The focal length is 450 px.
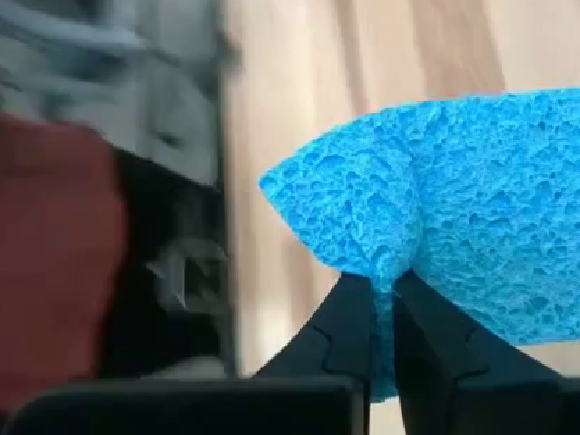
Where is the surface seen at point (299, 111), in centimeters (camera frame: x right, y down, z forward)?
(0.8, -8.1, 34.4)

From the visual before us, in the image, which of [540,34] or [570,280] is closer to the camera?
[570,280]

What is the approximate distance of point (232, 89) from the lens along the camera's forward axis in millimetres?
399

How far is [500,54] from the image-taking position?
24.3 centimetres

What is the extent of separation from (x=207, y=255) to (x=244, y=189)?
0.199ft

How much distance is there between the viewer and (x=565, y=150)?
9.7 cm

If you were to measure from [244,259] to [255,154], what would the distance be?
8.5 centimetres

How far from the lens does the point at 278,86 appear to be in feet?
1.190

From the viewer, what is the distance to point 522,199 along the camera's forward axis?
0.099 metres

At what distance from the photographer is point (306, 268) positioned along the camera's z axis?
32.5 centimetres

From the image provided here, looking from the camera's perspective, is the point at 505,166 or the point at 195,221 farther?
the point at 195,221

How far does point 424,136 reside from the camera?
10.2 cm

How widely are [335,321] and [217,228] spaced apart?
1.014ft

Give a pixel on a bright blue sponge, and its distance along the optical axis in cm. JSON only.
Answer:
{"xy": [518, 221], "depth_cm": 9.9}

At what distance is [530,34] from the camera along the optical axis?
0.233 meters

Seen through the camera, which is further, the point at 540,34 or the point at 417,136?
the point at 540,34

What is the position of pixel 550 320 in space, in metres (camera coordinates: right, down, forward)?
(0.061, 0.024, 0.100)
